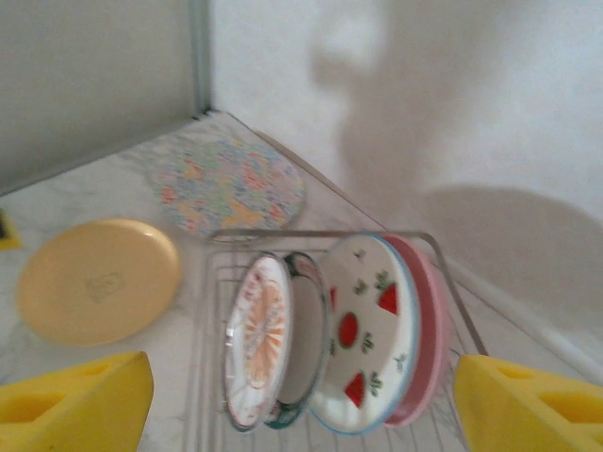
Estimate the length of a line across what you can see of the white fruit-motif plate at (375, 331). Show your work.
True span ≈ 19.0 cm
Opposite edges: (360, 433), (375, 234)
Span in pixels = √((375 − 360)² + (433 − 234)²) = 200 px
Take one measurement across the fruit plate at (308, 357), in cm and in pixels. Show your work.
True span ≈ 15.3 cm
Opposite edges: (293, 422), (312, 259)
Span in pixels = √((312 − 293)² + (422 − 259)²) = 164 px
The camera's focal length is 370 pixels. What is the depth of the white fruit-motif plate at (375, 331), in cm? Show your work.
Depth = focal length × true span / span in pixels = 370 × 19.0 / 200 = 35.1 cm
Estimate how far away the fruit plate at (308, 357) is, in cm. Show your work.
Depth = focal length × true span / span in pixels = 370 × 15.3 / 164 = 34.5 cm
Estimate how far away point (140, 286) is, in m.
0.504
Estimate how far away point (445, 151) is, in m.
0.501
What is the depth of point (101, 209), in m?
0.593
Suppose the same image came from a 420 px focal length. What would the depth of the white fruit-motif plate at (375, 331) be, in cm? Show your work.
Depth = focal length × true span / span in pixels = 420 × 19.0 / 200 = 39.9 cm
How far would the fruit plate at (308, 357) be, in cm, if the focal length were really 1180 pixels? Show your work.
Depth = focal length × true span / span in pixels = 1180 × 15.3 / 164 = 110.1 cm
